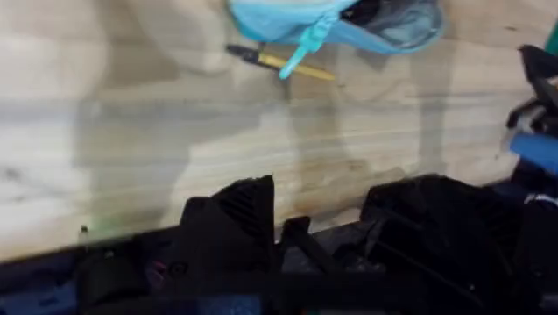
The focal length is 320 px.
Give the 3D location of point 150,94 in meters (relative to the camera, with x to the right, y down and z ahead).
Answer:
(-0.117, -0.057, 0.290)

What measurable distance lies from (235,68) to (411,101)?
0.310 m

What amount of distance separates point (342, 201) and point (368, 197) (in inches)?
2.36

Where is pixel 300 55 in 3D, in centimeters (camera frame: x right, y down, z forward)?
(1.9, -8.6, 27.1)

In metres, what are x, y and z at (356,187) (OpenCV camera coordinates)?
(0.128, 0.049, 0.526)

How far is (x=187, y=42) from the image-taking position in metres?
0.288

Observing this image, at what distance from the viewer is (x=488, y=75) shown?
598 millimetres

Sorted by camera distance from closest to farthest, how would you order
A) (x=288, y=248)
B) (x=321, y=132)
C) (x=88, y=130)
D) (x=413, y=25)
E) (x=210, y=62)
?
1. (x=88, y=130)
2. (x=210, y=62)
3. (x=413, y=25)
4. (x=321, y=132)
5. (x=288, y=248)

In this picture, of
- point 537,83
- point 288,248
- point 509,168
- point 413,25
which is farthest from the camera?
point 509,168

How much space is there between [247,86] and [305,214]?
9.00 inches

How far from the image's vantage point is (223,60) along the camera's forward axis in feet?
1.031

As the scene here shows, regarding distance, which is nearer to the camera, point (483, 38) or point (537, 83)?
point (537, 83)

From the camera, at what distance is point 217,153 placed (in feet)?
1.167

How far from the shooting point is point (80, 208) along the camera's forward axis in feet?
0.985

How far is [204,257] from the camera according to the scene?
0.111 m

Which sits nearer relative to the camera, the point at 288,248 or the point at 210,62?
the point at 210,62

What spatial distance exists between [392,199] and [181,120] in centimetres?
41.2

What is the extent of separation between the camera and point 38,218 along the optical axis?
0.933ft

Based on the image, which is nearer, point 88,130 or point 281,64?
point 88,130

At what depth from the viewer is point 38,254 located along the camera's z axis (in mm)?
298

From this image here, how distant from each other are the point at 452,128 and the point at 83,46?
603 mm

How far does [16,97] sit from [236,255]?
237 mm

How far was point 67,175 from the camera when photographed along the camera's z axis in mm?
282
